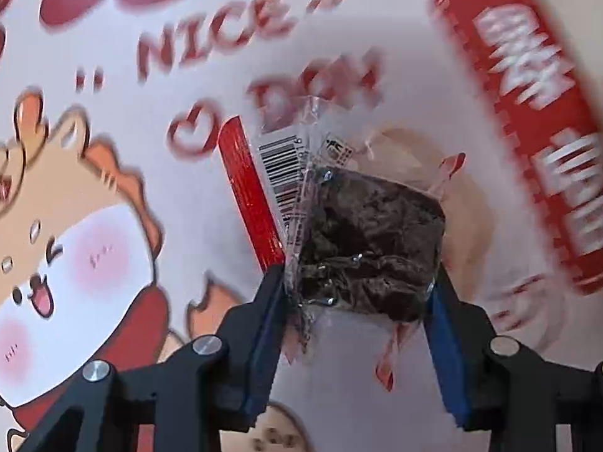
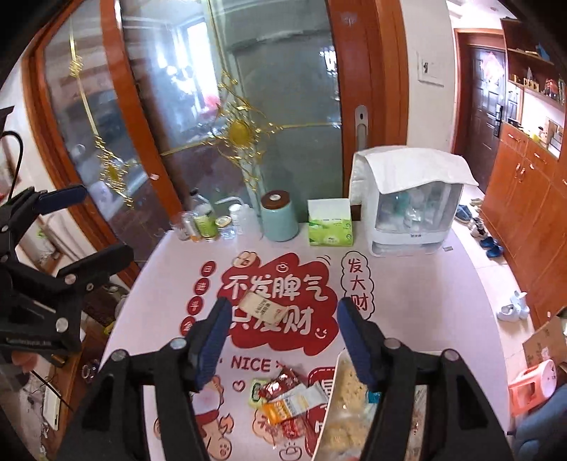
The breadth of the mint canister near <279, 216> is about 10.3 centimeters.
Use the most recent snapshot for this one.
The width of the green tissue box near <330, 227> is 12.6 centimeters.
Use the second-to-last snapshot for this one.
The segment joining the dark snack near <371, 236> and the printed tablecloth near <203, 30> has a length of 15.5 centimeters.
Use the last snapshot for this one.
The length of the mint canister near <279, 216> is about 16.0 centimeters.
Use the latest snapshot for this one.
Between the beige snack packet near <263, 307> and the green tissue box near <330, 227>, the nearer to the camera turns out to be the beige snack packet.
